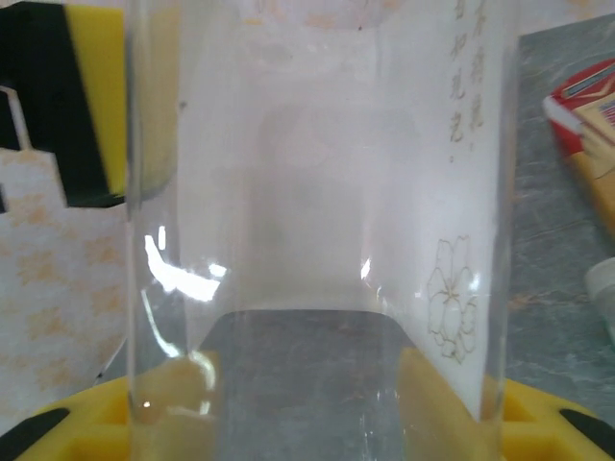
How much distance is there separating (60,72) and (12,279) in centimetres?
60.9

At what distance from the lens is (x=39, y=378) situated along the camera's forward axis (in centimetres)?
61.2

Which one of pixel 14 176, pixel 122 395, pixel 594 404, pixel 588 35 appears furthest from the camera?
pixel 14 176

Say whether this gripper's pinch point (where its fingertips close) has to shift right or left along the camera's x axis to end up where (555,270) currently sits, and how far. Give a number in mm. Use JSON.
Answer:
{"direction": "right", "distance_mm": 187}

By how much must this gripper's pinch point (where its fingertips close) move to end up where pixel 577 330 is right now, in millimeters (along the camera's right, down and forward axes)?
(182, 36, 162)

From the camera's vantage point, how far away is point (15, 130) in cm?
11.6

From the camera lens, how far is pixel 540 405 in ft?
0.212

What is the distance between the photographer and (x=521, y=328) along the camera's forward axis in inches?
10.90

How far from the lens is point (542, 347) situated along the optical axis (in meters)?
0.263

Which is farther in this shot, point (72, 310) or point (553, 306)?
point (72, 310)

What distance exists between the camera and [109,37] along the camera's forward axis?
11.3 centimetres

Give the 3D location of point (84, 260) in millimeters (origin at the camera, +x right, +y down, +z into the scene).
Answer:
(-386, 57, 633)

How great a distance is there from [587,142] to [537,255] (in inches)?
3.60

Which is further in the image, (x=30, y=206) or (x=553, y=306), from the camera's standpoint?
(x=30, y=206)

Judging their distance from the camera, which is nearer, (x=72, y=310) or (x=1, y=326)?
(x=1, y=326)

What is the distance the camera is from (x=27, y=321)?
59.0 cm

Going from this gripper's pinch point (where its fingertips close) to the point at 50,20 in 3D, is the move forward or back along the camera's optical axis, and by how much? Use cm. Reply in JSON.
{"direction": "forward", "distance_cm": 1.9}

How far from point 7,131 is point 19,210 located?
22.71 inches

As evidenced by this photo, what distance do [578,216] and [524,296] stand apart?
0.079 meters

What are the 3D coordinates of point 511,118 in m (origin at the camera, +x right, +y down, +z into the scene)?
(0.208, -0.113, 0.386)

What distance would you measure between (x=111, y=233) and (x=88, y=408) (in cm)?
67.4

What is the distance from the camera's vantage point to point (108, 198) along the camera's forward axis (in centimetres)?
11.8

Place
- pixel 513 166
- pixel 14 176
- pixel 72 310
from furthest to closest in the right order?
pixel 72 310
pixel 14 176
pixel 513 166

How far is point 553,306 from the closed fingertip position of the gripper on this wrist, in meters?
0.252

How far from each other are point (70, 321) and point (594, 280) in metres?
0.718

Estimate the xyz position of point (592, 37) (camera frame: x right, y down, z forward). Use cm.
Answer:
(29.4, -19.8, 38.9)

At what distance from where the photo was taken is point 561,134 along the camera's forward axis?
28.8 centimetres
